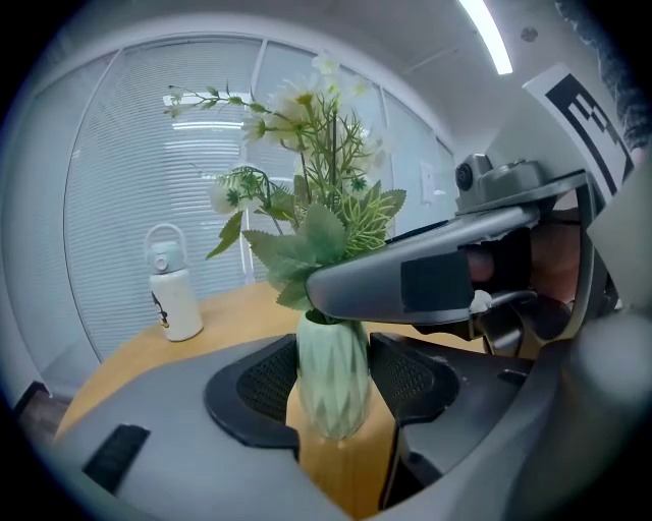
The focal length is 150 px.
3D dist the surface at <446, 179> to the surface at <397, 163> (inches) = 49.6
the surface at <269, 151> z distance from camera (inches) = 25.2
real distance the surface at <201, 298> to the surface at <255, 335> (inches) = 21.8
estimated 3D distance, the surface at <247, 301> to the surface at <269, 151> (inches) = 27.8
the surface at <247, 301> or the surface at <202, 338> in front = surface at <202, 338>
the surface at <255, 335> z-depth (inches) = 9.8
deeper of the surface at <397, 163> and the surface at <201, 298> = surface at <397, 163>
